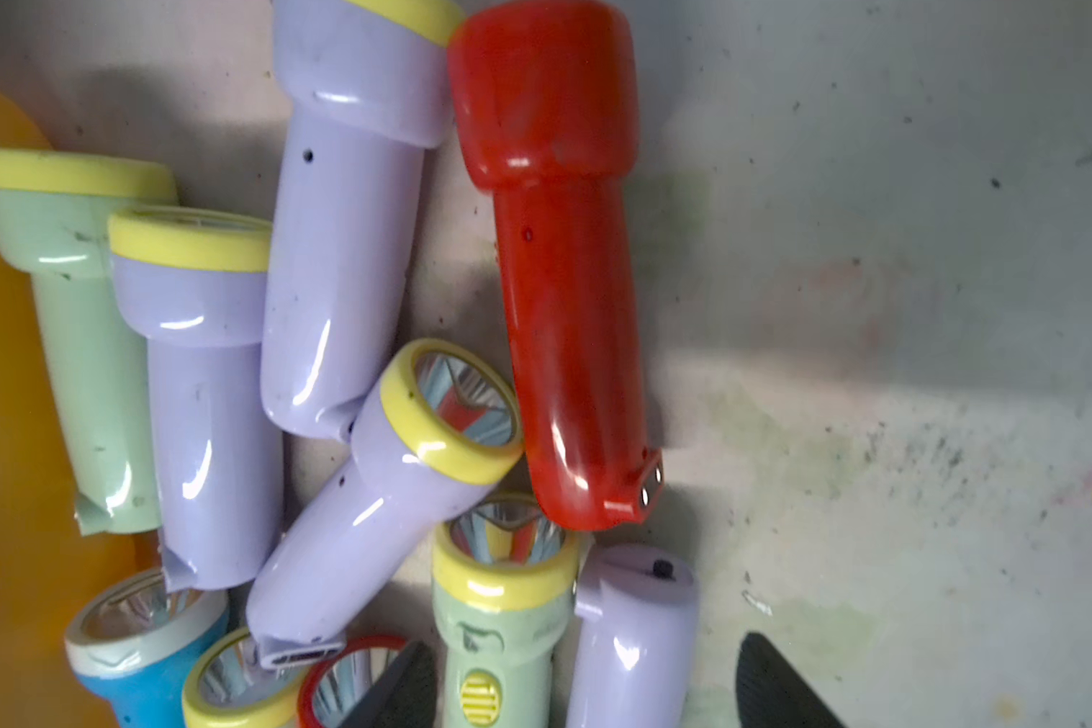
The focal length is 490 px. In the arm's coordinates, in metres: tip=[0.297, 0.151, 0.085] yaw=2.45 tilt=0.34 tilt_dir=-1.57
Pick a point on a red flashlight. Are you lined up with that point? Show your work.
Red flashlight: at (545, 92)
Where the gripper would land: (609, 539)
Gap right in the image: about -0.016 m
Gap up in the image: about 0.105 m
Image right, in the arm's axes = (cos(yaw), sin(yaw)) = (cos(2.45), sin(2.45)) = (-0.770, 0.638)
Image up, in the arm's axes = (-sin(yaw), cos(yaw)) = (-0.638, -0.770)
Move = gap right * image right + gap up * image up = -0.016 * (-0.770, 0.638) + 0.105 * (-0.638, -0.770) = (-0.055, -0.091) m
Goal = tip + move = (0.297, 0.151) + (-0.055, -0.091) = (0.242, 0.060) m
Distance to move = sqrt((-0.055)^2 + (-0.091)^2) = 0.106 m
Lined up (within 0.02 m)? 0.106 >= 0.02, so no
